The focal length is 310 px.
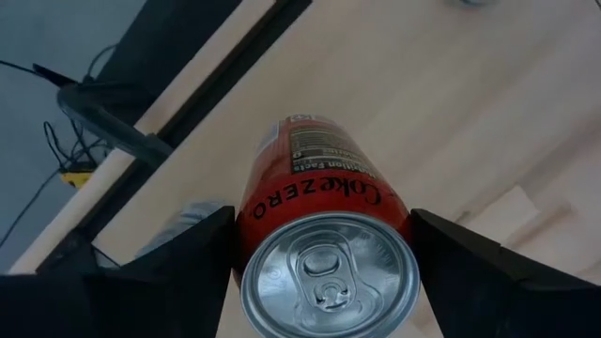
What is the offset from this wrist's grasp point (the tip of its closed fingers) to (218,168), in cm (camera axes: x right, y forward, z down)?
(-7.5, 12.4, -2.2)

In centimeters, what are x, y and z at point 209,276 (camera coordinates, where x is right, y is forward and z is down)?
(-2.3, 7.4, 2.6)

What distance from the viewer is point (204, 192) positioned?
0.24m

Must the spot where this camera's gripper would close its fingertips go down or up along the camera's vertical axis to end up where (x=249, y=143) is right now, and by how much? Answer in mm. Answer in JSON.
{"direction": "up", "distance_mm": 41}

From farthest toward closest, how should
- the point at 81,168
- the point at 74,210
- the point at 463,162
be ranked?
the point at 81,168 → the point at 74,210 → the point at 463,162

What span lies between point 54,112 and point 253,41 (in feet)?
3.90

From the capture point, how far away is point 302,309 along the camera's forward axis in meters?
0.09

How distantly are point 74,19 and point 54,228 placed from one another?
1.03m

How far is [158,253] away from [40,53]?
133.6 cm

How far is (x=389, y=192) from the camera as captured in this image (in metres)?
0.09

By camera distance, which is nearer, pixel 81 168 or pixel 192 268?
pixel 192 268

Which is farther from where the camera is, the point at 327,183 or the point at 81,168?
the point at 81,168

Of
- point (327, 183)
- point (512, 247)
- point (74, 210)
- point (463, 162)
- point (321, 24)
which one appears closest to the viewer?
point (327, 183)

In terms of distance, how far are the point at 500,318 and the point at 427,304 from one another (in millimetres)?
305

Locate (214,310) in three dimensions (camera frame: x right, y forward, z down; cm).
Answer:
(-2.3, 8.0, 3.6)

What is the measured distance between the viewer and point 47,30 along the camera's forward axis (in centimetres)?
99.3

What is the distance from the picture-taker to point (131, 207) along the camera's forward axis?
24.2cm

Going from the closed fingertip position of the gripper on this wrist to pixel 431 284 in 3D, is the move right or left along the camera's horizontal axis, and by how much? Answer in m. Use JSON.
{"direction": "right", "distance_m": 0.028}

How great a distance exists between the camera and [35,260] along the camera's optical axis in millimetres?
288

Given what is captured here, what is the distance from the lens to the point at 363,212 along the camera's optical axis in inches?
3.20

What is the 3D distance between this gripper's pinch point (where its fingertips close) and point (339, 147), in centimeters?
2.8

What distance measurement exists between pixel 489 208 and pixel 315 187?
0.924 ft

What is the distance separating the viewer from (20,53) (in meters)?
1.01

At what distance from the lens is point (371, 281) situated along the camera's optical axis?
87 mm

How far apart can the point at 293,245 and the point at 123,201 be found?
0.774 ft

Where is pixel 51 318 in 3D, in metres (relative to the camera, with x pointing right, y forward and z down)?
(-0.030, 0.035, 0.017)

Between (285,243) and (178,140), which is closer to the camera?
(285,243)
